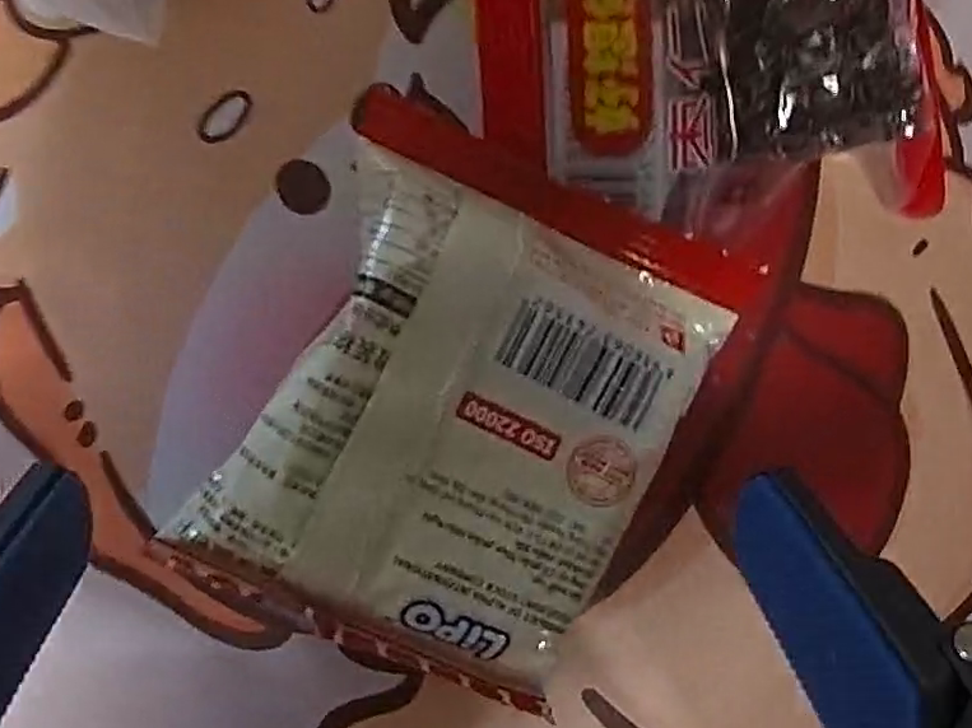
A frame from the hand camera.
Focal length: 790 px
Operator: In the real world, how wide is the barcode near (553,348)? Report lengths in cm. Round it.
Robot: That'd be about 1 cm.
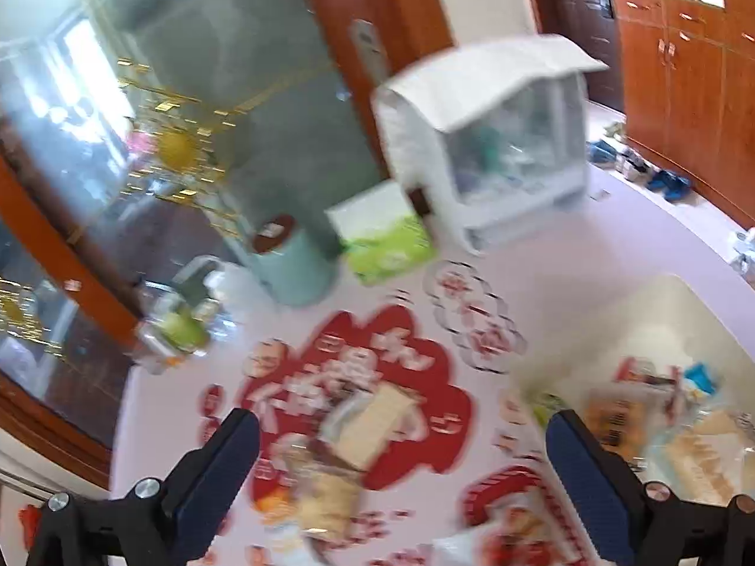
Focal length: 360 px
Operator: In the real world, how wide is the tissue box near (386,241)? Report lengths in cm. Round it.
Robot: That'd be about 13 cm.
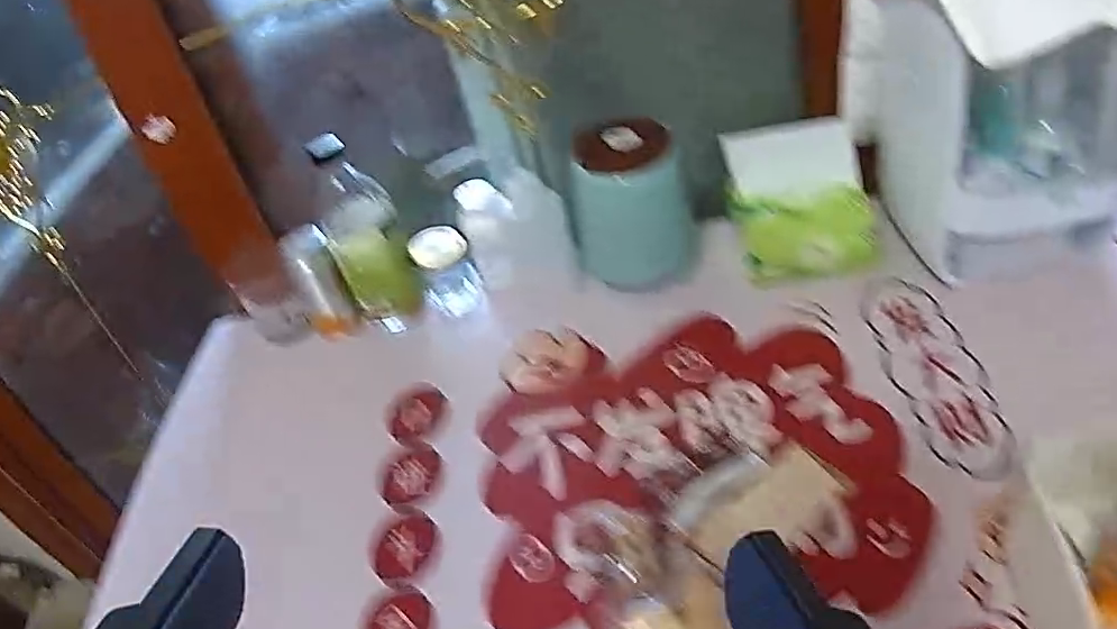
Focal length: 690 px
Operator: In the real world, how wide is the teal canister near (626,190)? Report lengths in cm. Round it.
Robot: That'd be about 11 cm.
